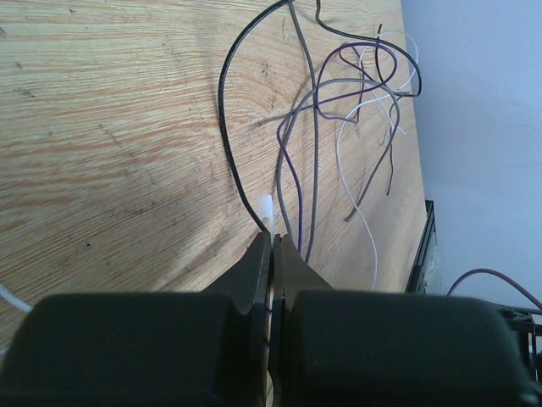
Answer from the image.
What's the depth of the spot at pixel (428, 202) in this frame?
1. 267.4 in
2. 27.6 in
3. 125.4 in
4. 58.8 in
2. 27.6 in
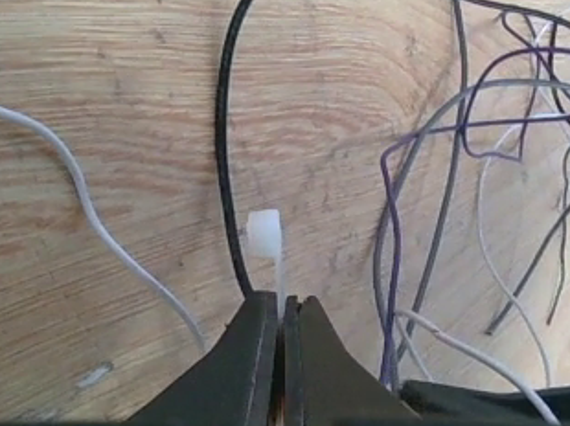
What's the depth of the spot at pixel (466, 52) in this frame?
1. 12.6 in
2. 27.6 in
1. 12.6 in
